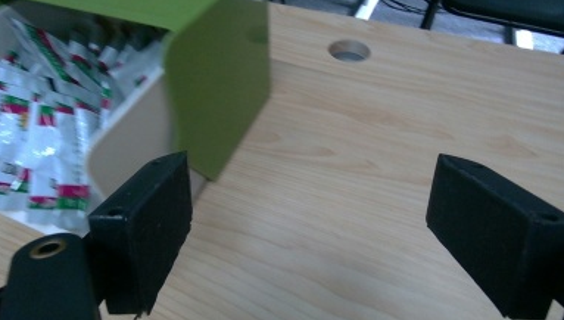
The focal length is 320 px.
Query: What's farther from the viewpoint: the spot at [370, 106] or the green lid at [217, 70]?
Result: spot at [370, 106]
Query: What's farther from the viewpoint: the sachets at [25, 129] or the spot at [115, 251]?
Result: sachets at [25, 129]
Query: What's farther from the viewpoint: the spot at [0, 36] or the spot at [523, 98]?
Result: spot at [523, 98]
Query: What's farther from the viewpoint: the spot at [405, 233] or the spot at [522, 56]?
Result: spot at [522, 56]
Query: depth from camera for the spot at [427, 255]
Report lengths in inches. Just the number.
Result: 8.6
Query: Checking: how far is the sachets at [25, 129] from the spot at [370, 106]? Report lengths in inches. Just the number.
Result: 10.9
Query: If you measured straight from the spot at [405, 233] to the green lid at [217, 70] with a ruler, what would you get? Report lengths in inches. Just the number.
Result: 6.8
